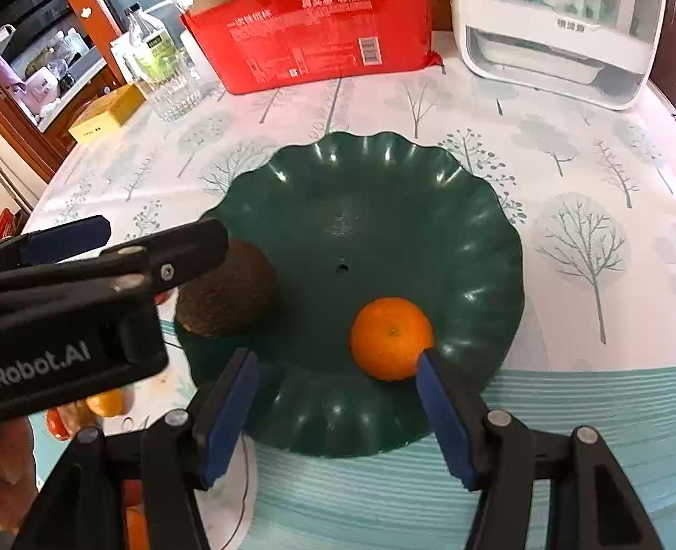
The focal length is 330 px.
How much distance separates the camera from the spot at pixel <118, 410> in inches?

approx. 7.8 inches

Give the depth of the spot at pixel <566, 223> relative to the camera. [inches]

approx. 8.1 inches

How far is the spot at pixel <384, 20> from where the picture was taken in inches?

approx. 10.6 inches

Tell me if the spot at pixel <137, 99> is farther away than the spot at pixel <421, 188>. Write 1 for yes and 0 for no.

1

Could you estimate how far the spot at pixel <603, 204> is from the camera in inches?

approx. 8.1 inches

Camera-to-spot at pixel <264, 340> range in inches?

approx. 8.2 inches

Calculate the distance from the spot at pixel <137, 99> to the spot at pixel <118, 410>. [inches]

approx. 22.6 inches

